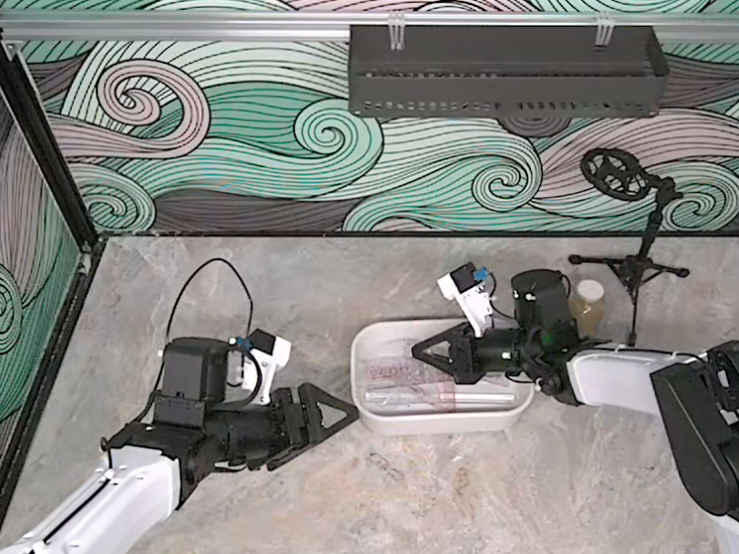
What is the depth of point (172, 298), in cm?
114.8
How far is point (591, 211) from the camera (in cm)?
124.2
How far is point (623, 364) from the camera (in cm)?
70.6
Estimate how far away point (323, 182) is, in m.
1.18
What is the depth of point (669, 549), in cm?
88.9
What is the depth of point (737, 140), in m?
1.14
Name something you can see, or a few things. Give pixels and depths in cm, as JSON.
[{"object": "black tripod microphone stand", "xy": [622, 175], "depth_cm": 98.0}]
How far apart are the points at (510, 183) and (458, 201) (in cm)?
9.1
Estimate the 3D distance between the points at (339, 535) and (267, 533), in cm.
9.0
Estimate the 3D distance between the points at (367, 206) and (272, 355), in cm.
48.0
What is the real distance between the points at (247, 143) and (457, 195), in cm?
35.5
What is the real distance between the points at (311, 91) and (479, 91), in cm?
29.3
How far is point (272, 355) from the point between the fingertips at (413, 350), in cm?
23.6
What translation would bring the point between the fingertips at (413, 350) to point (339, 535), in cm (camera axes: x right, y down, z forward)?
-9.5, 22.5, -8.6
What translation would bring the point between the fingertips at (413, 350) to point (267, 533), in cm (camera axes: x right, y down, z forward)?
-18.5, 22.3, -8.4
